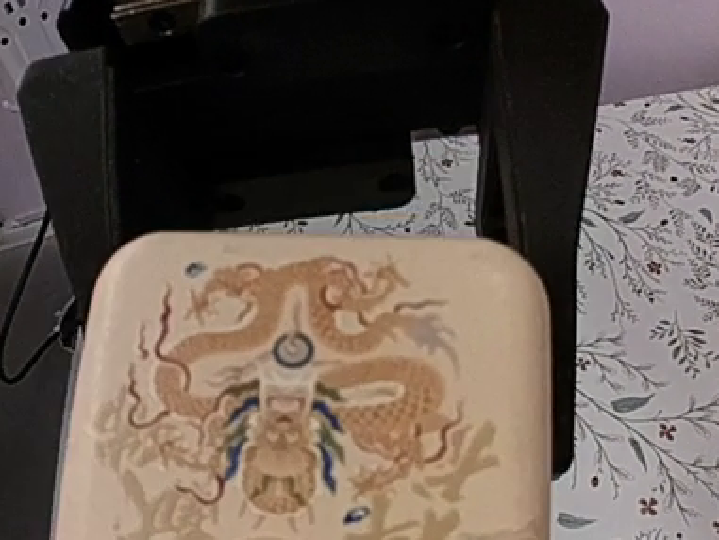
> closest to cam between the spot at pixel (70, 153) and the spot at pixel (642, 372)?
spot at pixel (70, 153)
> From the spot at pixel (618, 6), how far is the spot at pixel (642, 372)? [inches] No need to be exact.
18
> I'm wondering how far the spot at pixel (680, 299) is from the spot at pixel (112, 514). [inches] No need to be exact.
21
> Which is nearer to us in this shot, the spot at pixel (263, 380) or the spot at pixel (689, 391)?
spot at pixel (263, 380)
